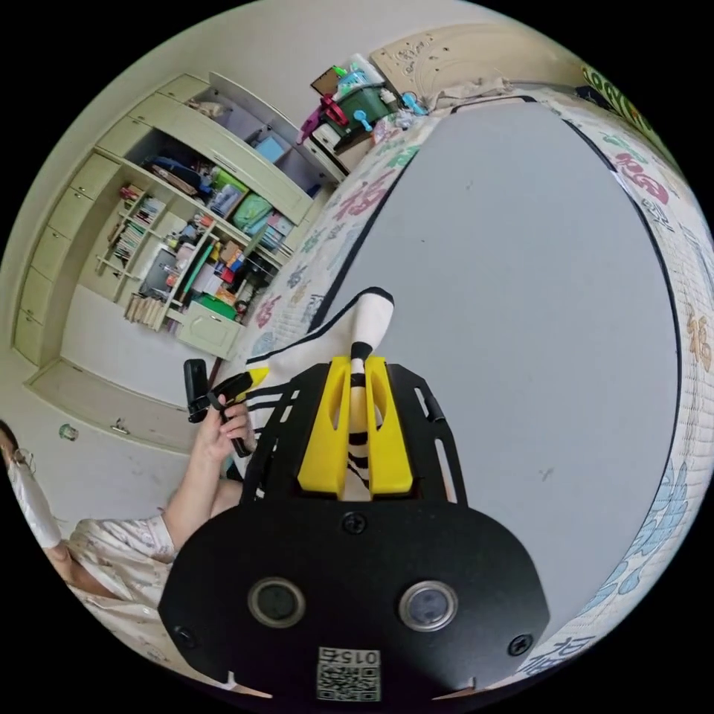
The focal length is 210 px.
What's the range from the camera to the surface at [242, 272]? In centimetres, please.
216.9
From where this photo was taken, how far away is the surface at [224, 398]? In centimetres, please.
29.3
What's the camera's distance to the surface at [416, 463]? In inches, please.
2.5
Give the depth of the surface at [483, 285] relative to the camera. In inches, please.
8.4
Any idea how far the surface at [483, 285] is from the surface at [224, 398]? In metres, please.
0.394
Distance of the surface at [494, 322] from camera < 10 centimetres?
no
